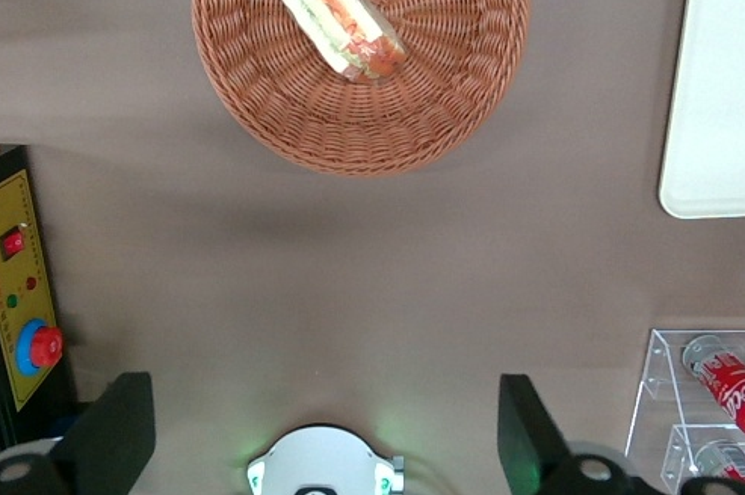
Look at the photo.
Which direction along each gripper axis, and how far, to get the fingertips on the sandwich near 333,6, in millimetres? Shift 19 mm left, 149 mm up and 329 mm forward.
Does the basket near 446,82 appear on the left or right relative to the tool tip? Right, no doubt.
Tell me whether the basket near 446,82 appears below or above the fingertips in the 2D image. In the 2D image, the basket near 446,82 is above the fingertips.
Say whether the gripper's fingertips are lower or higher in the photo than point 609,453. The gripper's fingertips are higher in the photo.
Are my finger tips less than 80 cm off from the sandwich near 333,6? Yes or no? yes
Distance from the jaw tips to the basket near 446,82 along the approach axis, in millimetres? 431 mm in the pointing direction.
